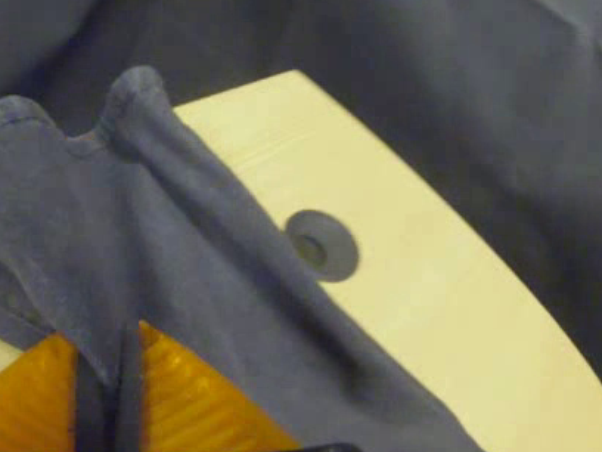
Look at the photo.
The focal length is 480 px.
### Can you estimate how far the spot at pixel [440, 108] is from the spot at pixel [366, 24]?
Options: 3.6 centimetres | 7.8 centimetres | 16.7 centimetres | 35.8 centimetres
16.7 centimetres

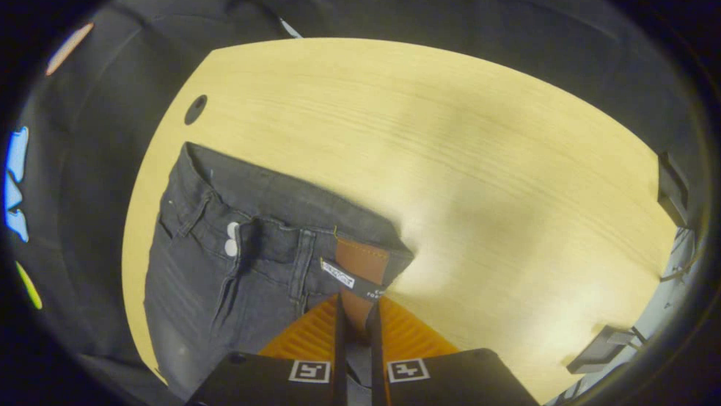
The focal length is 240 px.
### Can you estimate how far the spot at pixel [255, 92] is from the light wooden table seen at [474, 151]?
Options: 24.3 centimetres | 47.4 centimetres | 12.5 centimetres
24.3 centimetres

